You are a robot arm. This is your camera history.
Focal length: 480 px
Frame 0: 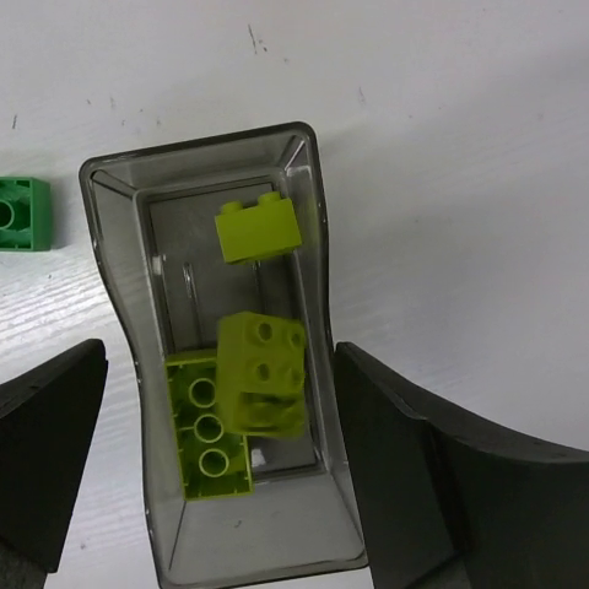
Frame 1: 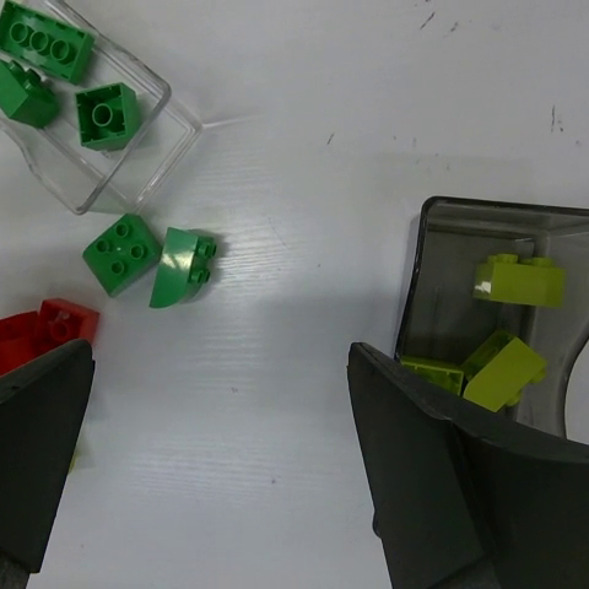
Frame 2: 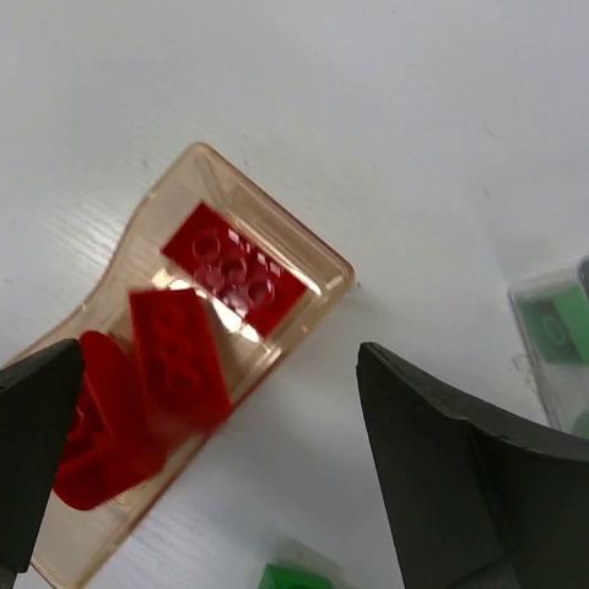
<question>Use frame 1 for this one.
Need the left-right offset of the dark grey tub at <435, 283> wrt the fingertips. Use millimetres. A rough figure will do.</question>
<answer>right 117 millimeters</answer>
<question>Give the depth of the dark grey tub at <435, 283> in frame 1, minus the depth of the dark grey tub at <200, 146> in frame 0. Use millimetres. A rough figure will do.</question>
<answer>110 millimeters</answer>
